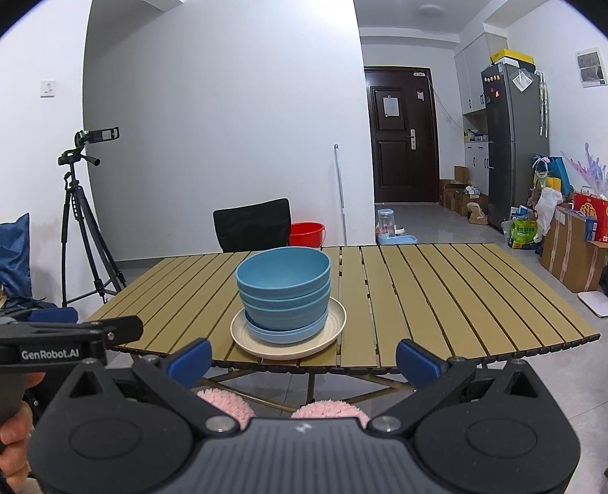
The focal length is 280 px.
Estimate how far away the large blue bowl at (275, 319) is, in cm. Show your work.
Actual size ≈ 12.2 cm
Edges: (251, 319), (327, 303)
Size in the image = √((327 - 251)² + (319 - 303)²) = 78 px
Depth = focal length × actual size / size in the image = 280 × 12.2 / 78 = 43.8 cm
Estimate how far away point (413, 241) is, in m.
2.038
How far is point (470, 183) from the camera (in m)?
3.571
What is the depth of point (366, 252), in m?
0.817
